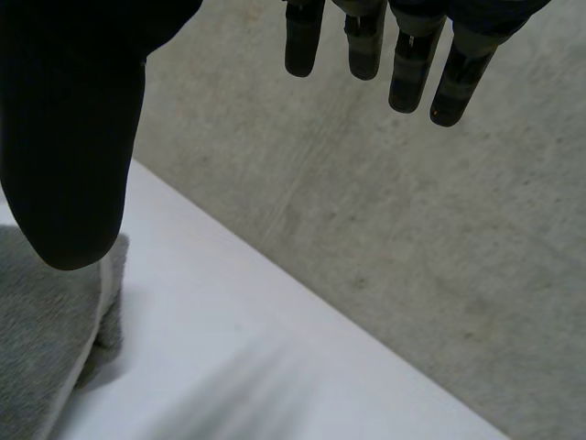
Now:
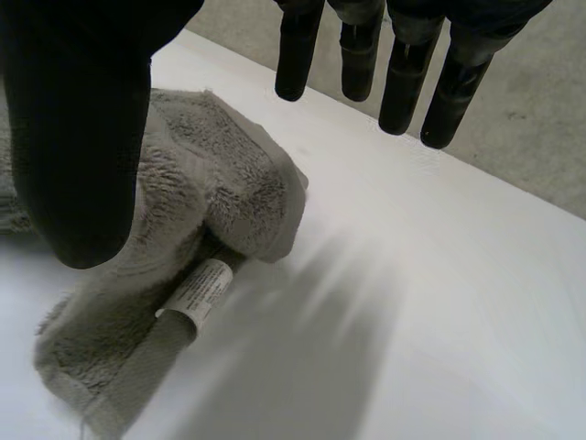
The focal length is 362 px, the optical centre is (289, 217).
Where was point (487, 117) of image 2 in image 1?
[444, 332]
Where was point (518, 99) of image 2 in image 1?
[475, 322]
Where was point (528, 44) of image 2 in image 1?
[484, 274]
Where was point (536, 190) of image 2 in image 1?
[491, 417]
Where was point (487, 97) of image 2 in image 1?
[445, 313]
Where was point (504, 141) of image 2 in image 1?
[461, 360]
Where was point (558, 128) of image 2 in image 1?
[512, 359]
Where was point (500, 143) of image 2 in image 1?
[456, 360]
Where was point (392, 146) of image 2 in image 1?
[348, 361]
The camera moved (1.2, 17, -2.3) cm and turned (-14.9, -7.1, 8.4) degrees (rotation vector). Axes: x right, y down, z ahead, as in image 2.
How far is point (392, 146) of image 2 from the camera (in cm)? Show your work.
Same point in image 1: (348, 361)
Lens distortion: small
Without the rotation = (348, 361) rotated by (14.9, 7.1, -8.4) degrees = (403, 250)
Shift in y = 250 - 146 = 104 px
Pixels from centre = 250 - 217 = 33 px
Depth = (focal length · move down - pixels from centre · move ahead) / shift = (362 · 17 - 33 · (-2.3)) / 104 = (6154 - (-75.9)) / 104 = 6229.9 / 104 = 59.9 cm
